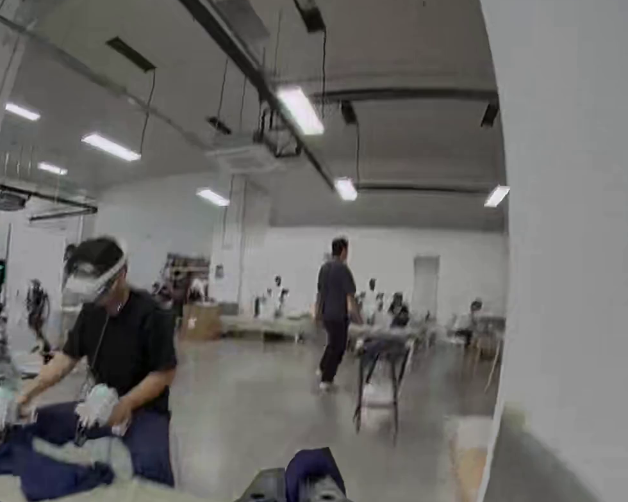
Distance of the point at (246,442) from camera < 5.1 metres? Yes
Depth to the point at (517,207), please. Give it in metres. 1.167 metres
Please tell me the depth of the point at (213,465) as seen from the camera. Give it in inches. 80.1 inches
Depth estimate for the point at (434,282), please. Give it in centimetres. 889.3 centimetres
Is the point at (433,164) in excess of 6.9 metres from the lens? Yes
